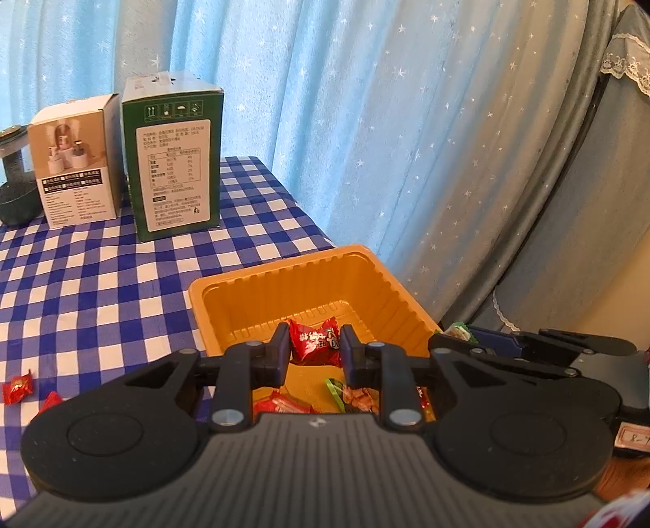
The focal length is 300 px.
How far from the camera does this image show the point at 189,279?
35.1 centimetres

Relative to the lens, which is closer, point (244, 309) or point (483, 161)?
point (244, 309)

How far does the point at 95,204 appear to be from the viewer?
376 mm

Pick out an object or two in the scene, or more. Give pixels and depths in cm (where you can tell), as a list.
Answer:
- dark jar [14,182]
- green carton [175,158]: 33.5 cm
- red wrapped candy [315,341]: 13.4 cm
- orange plastic tray [390,292]: 32.7 cm
- white-and-tan box [75,162]: 32.2 cm
- worktop [102,284]: 31.1 cm

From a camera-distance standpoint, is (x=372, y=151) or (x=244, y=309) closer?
(x=244, y=309)

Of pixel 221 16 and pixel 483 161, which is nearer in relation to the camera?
pixel 221 16

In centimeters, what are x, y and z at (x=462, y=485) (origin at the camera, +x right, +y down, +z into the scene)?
(2.6, 4.0, 3.8)

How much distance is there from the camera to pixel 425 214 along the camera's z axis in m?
1.01

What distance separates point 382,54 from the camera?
0.58 metres

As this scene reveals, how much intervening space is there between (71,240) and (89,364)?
0.22 metres

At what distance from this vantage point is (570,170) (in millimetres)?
722

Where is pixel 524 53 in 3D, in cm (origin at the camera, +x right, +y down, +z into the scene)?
(65.1, -63.9, 61.8)

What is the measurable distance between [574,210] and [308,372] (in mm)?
978

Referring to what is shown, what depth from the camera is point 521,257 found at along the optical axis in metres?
0.97

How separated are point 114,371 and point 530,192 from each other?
1.20 meters

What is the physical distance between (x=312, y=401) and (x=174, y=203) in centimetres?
30.1

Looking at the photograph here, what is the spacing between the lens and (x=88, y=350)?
245 mm

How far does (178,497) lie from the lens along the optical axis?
3.5 cm
